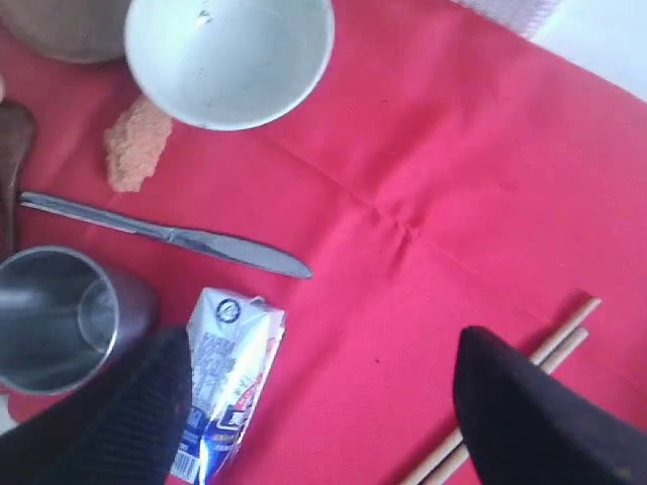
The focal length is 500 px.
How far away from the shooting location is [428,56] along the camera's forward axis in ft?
1.119

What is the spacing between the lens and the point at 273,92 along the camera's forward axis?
1.124ft

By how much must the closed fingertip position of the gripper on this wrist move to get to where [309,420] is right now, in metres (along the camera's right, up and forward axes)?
(-0.009, -0.092, 0.197)

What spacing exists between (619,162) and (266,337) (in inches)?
9.72

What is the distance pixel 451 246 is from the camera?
0.325m

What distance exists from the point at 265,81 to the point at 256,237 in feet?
0.357

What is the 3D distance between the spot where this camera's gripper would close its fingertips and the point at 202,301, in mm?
182

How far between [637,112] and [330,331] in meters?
0.241

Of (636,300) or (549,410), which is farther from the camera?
(636,300)

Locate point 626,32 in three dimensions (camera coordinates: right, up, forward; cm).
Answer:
(20.7, 12.9, 34.1)

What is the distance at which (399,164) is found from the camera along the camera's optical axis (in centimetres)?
33.5

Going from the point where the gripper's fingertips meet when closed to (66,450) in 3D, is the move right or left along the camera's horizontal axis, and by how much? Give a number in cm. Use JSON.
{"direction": "left", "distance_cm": 3.6}

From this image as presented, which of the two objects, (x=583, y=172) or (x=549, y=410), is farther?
(x=583, y=172)

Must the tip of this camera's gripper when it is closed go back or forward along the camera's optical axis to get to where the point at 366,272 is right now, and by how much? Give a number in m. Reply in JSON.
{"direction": "forward", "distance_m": 0.207}

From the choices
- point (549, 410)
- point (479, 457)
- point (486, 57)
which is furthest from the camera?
point (486, 57)

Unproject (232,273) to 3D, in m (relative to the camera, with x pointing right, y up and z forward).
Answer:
(-0.060, -0.034, 0.334)

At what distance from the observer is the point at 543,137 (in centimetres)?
32.8

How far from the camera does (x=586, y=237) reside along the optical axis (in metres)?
0.318

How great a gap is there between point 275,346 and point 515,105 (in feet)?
0.726

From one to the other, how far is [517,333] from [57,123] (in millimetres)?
345

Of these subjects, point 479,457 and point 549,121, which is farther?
point 549,121

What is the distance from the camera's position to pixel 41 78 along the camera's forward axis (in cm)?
36.6

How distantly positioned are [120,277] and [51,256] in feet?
0.123

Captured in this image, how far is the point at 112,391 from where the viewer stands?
8.5 cm

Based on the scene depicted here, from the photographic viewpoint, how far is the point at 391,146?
1.108 ft

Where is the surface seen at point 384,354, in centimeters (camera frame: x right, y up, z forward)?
(4.0, -8.4, 31.9)

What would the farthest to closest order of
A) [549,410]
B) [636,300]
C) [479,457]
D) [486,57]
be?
[486,57]
[636,300]
[479,457]
[549,410]
